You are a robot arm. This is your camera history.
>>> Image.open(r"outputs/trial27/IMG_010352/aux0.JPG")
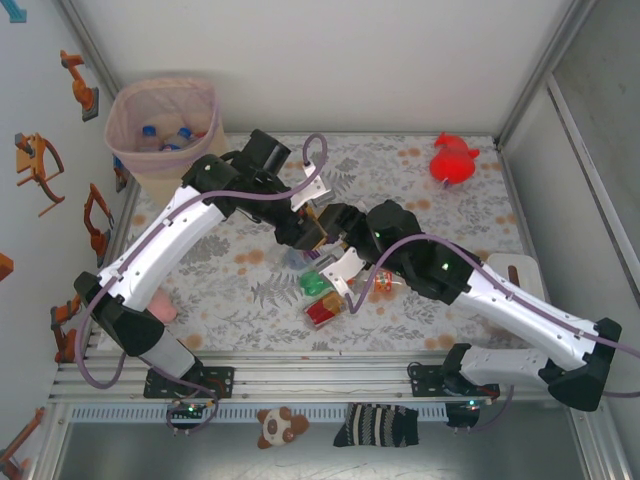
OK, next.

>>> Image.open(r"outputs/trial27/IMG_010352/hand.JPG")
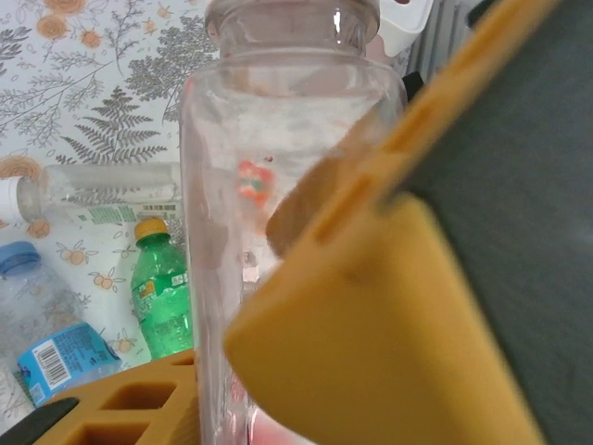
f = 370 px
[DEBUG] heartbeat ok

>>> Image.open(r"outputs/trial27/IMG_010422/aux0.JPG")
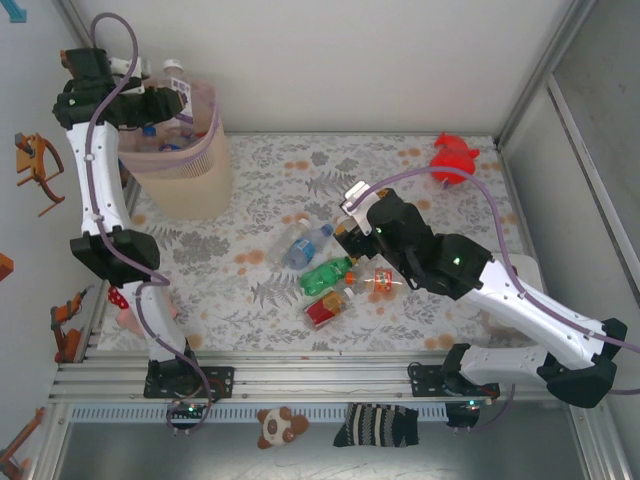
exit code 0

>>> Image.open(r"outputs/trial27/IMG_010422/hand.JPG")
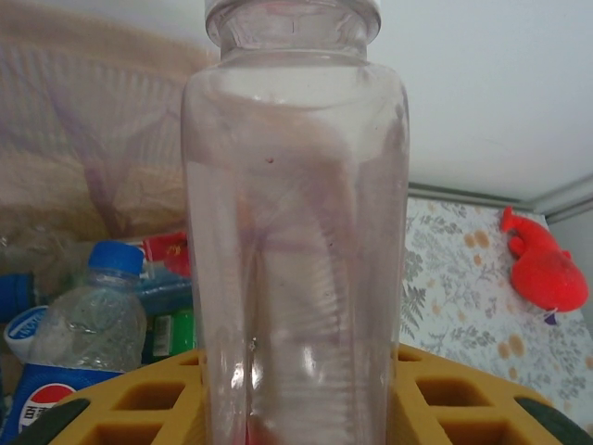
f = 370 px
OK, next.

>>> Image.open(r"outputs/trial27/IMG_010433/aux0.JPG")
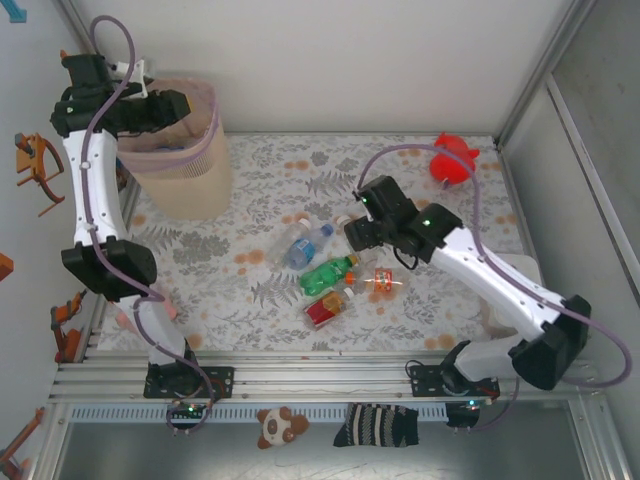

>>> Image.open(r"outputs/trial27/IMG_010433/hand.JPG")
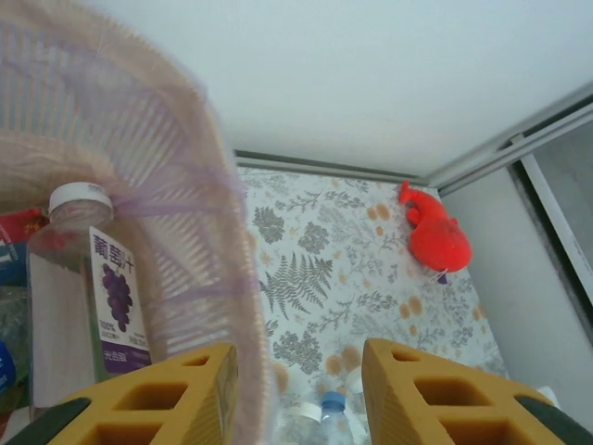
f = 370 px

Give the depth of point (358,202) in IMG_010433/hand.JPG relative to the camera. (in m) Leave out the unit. 0.740
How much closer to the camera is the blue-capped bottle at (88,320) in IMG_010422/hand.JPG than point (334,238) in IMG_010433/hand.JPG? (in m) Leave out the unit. 0.461
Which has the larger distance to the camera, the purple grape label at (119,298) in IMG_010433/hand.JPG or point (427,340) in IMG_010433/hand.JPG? point (427,340) in IMG_010433/hand.JPG
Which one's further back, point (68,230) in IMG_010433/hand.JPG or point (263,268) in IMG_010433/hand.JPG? point (263,268) in IMG_010433/hand.JPG
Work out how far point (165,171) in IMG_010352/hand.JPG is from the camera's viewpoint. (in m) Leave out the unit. 0.385
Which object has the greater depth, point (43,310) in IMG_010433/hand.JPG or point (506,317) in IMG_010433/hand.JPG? point (506,317) in IMG_010433/hand.JPG
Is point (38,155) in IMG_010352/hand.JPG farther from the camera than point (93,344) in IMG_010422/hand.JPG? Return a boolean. True
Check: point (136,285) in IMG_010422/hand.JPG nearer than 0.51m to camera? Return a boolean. True
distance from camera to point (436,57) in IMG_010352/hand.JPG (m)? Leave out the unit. 0.574
